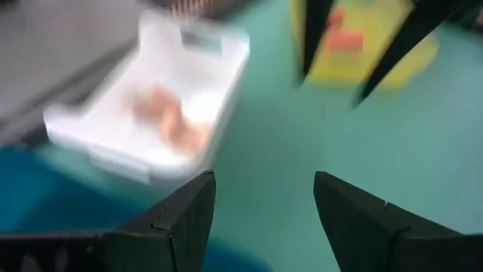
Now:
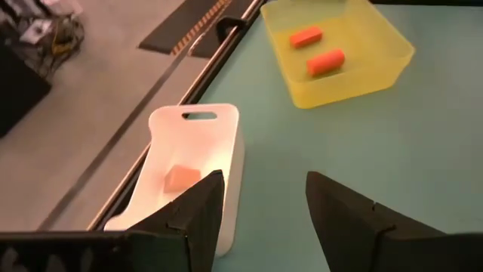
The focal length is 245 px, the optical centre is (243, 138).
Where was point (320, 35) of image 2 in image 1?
[343, 17]
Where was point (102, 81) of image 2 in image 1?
[83, 16]
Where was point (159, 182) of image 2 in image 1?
[131, 101]
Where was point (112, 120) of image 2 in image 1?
[83, 59]
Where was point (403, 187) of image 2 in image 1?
[395, 178]
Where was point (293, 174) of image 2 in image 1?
[286, 137]
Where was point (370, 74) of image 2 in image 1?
hidden
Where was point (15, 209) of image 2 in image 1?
out of view
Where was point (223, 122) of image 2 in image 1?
[224, 56]
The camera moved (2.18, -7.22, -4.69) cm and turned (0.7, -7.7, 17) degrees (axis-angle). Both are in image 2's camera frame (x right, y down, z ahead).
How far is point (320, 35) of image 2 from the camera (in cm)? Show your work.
Same point in image 1: (343, 17)
Lens distortion: small
Without the rotation = (343, 17) rotated by (-0.7, 7.7, -17) degrees = (340, -16)
Parallax in y = -16 - 35 = -51 px
Pixels from centre = -16 - 138 = -154 px
Depth = (focal length * move down - pixels from centre * move ahead) / parallax = (245 * (-7.22) - (-154) * (-4.69)) / (-51) = (-1768.9 - 722.26) / (-51) = -2491.16 / (-51) = 48.8 cm
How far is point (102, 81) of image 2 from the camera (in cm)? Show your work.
Same point in image 1: (83, 16)
Lens distortion: small
Without the rotation = (83, 16) rotated by (-0.7, 7.7, -17) degrees = (102, 72)
Parallax in y = 72 - 81 = -9 px, too small to triangulate
Estimated depth ≈ 214.8 cm
